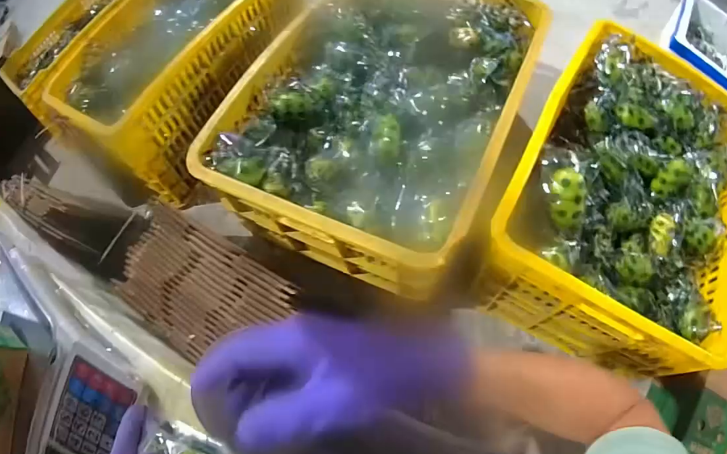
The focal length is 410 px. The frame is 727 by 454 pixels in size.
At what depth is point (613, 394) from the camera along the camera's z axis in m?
0.255

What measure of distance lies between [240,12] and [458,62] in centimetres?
46.3

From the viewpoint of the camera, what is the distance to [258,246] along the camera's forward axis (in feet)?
2.635

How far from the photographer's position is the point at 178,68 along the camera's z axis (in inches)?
25.48

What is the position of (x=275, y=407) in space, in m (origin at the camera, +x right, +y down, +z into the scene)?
(-0.052, 0.095, 0.202)

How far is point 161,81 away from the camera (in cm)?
61.9

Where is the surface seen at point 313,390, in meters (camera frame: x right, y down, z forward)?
(-0.030, 0.087, 0.206)

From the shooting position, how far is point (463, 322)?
0.709 metres

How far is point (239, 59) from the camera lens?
2.646 feet

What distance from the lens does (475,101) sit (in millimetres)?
702

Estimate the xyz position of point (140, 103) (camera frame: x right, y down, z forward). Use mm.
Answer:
(-401, -213, 607)

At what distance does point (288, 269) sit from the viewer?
0.821 m

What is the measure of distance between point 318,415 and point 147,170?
68.6 centimetres

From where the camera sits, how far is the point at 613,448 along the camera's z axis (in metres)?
0.202
